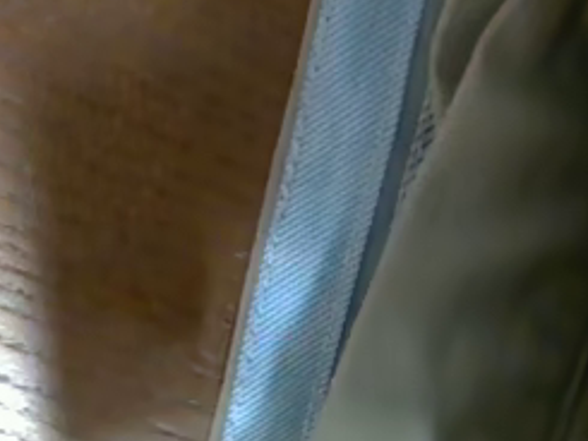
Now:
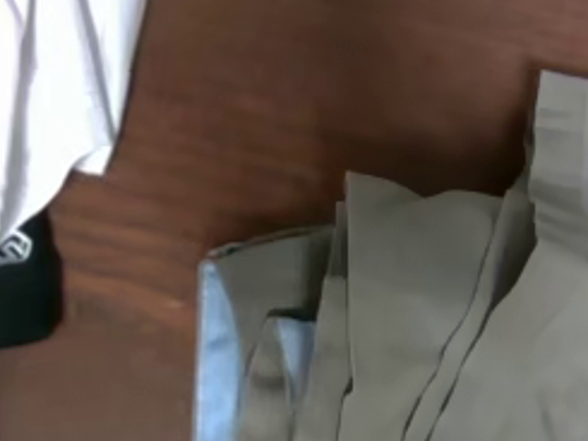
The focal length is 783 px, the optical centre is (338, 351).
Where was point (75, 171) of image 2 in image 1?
out of view
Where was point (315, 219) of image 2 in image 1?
out of view
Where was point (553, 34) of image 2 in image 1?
out of view
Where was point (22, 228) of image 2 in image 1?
out of view
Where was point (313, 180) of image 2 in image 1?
out of view
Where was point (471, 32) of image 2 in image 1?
out of view
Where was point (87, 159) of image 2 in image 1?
out of view
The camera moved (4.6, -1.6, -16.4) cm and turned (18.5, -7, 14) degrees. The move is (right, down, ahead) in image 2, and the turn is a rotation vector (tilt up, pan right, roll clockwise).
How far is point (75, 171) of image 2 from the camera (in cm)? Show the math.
Same point in image 1: out of view, so can't triangulate
Estimated depth ≈ 29.3 cm
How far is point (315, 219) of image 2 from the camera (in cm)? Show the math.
Same point in image 1: out of view, so can't triangulate
Estimated depth ≈ 30.2 cm
